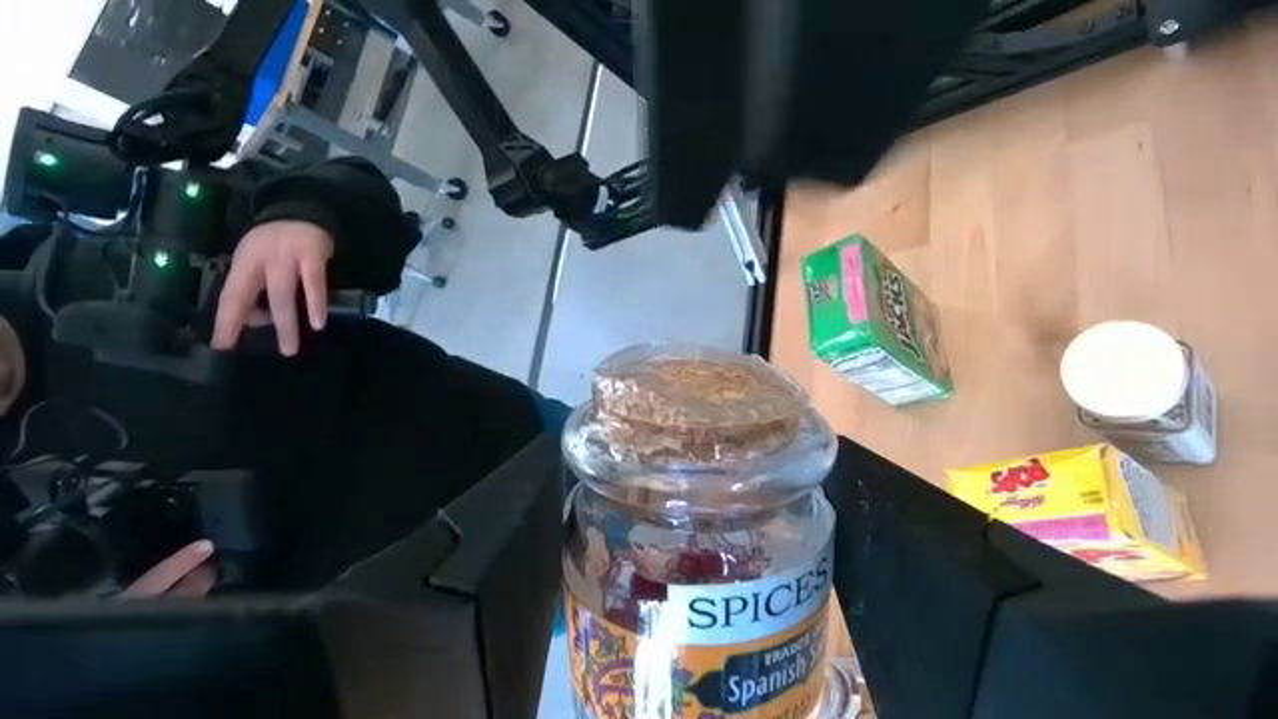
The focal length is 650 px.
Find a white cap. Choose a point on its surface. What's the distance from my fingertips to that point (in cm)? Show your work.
Where the fingertips would meet: at (698, 466), depth ~ 10.9 cm
White cap: at (1125, 368), depth ~ 28.1 cm
Ahead = object depth - fingertip depth = 28.1 - 10.9 = 17.2 cm
Right of the fingertips ~ 20.4 cm
Down from the fingertips ~ -1.3 cm
Straight-line distance = sqrt(ahead**2 + right**2 + down**2) = sqrt(17.2**2 + 20.4**2 + (-1.3)**2) = 26.7 cm
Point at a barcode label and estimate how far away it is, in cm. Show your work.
Location: (1155, 512)
Edges: (1137, 463), (1169, 549)
Span in the image = sqrt((1169 - 1137)**2 + (549 - 463)**2) = 92 px
Actual span ~ 3.8 cm
Depth = focal length * actual span / span in the image = 650 * 3.8 / 92 = 26.8 cm
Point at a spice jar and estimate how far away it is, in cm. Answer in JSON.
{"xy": [699, 440], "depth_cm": 7.9}
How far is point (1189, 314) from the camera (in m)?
0.359
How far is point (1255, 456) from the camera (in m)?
0.322
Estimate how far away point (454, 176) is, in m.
3.423
